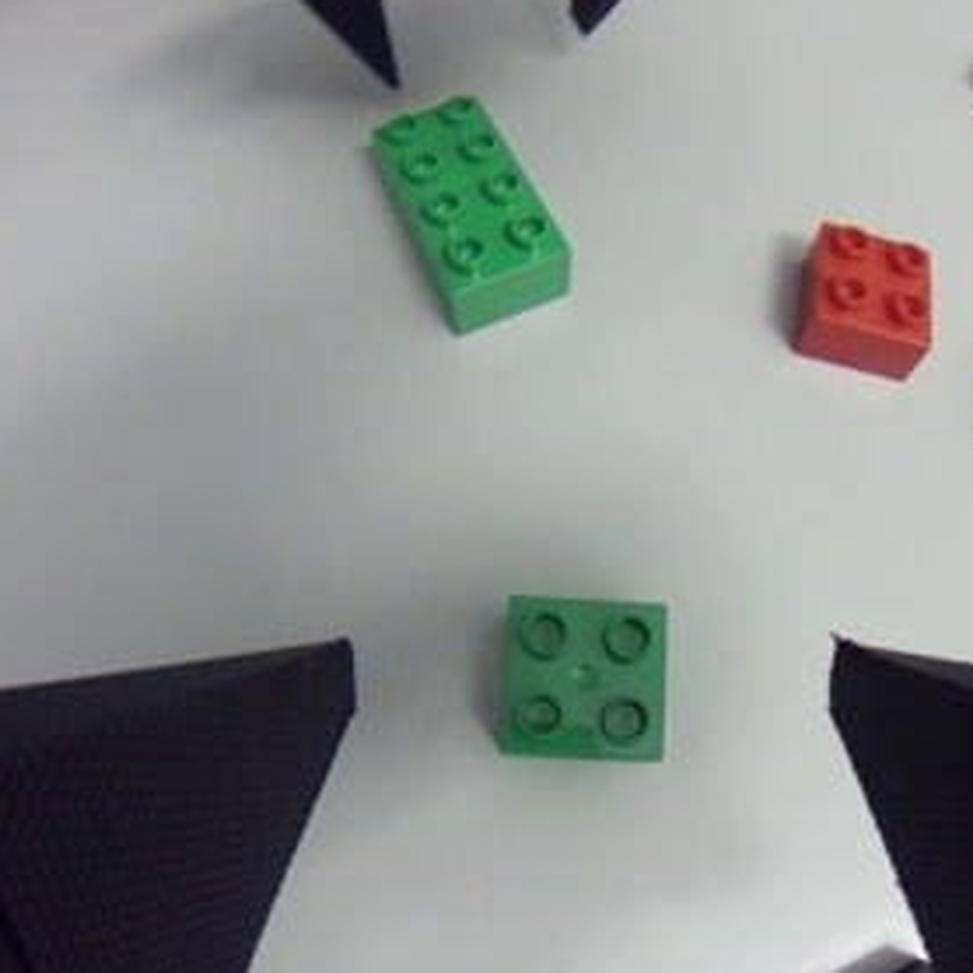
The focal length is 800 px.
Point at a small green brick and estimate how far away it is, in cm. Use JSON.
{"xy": [481, 229], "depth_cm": 18.6}
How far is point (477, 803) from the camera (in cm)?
15.5
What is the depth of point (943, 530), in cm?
18.6
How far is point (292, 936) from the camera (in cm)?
13.9
